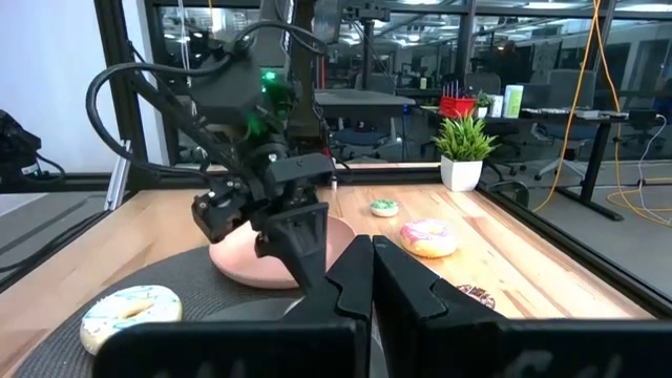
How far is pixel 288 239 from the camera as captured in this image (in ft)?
0.974

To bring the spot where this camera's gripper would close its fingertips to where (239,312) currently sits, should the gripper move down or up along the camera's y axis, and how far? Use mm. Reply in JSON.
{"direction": "down", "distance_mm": 111}

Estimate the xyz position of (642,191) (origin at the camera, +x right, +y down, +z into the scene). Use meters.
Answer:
(2.664, 0.009, 2.970)

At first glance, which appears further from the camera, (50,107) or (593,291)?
(50,107)

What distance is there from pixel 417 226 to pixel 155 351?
49.7 cm

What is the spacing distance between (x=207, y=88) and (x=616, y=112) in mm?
2839

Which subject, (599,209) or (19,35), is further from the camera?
(599,209)

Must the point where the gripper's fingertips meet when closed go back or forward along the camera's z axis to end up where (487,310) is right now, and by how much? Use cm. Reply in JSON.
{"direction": "back", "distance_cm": 4.8}

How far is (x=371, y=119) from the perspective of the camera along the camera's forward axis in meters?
1.260

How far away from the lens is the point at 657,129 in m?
3.165

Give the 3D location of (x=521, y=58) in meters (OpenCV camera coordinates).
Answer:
(1.853, -1.351, 3.449)

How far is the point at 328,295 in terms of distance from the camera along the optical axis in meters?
0.066

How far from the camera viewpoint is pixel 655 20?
3009 millimetres

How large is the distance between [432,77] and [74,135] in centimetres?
312.4

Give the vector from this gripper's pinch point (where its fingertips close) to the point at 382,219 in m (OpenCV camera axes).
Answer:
(0.065, 0.033, 0.492)

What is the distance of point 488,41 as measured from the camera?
341.6 centimetres

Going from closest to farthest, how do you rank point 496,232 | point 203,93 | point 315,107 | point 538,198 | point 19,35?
point 203,93
point 496,232
point 315,107
point 19,35
point 538,198

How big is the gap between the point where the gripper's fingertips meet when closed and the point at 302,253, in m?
0.198

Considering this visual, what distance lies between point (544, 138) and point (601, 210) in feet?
2.950

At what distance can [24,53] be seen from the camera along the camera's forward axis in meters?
2.179

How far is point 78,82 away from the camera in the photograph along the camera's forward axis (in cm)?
231.0

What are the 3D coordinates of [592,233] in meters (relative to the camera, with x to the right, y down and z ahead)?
(1.653, 0.281, 2.205)

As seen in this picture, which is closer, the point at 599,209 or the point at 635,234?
the point at 635,234

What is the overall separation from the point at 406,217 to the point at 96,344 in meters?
0.469

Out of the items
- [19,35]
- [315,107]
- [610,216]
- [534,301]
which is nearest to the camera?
[534,301]

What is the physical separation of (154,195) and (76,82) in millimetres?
2270

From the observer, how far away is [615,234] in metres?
2.190
